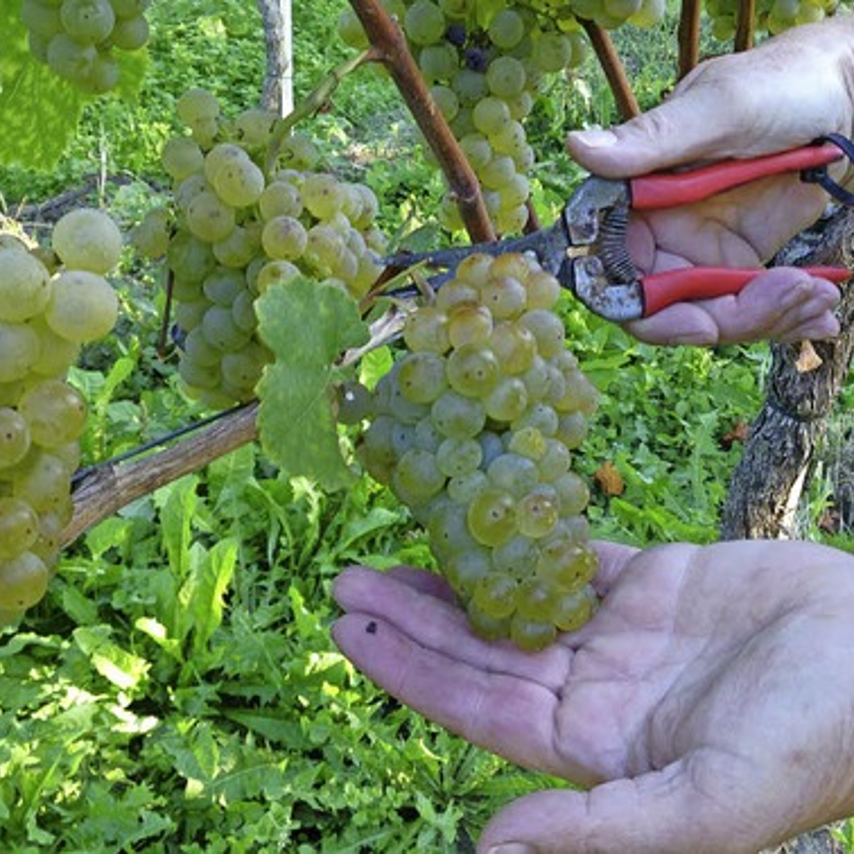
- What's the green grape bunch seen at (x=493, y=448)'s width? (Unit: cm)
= 7.8
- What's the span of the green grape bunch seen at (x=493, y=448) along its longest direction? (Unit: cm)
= 13.9
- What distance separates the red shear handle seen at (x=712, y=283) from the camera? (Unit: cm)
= 85.8
